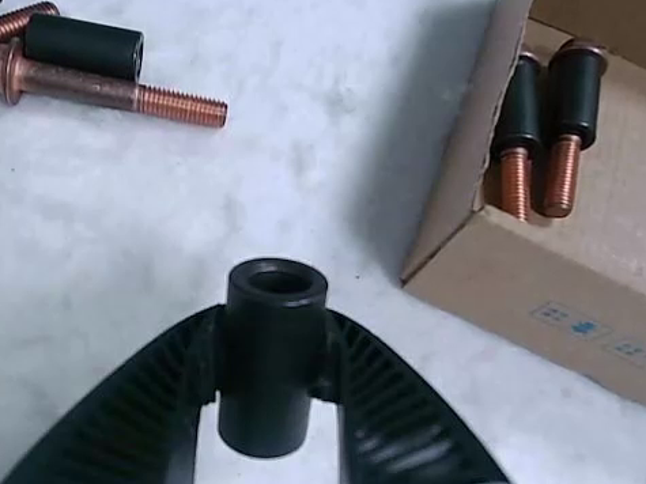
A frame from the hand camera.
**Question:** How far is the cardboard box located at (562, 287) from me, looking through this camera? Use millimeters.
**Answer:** 153 mm

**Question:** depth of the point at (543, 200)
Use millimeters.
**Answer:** 212 mm

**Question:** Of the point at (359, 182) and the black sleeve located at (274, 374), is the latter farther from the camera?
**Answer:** No

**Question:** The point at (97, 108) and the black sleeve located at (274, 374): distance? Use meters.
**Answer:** 0.124 m

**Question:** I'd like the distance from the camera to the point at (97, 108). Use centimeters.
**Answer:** 19.9 cm

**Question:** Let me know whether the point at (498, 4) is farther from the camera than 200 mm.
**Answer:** Yes

